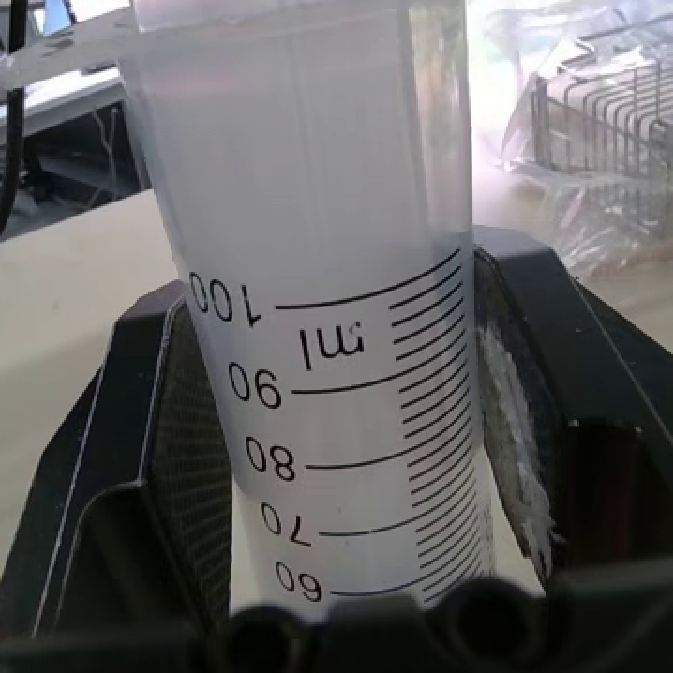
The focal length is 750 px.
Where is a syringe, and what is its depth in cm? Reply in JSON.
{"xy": [302, 122], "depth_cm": 6.7}
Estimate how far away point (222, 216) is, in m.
0.072
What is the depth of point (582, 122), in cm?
43.5
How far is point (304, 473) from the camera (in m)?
0.080
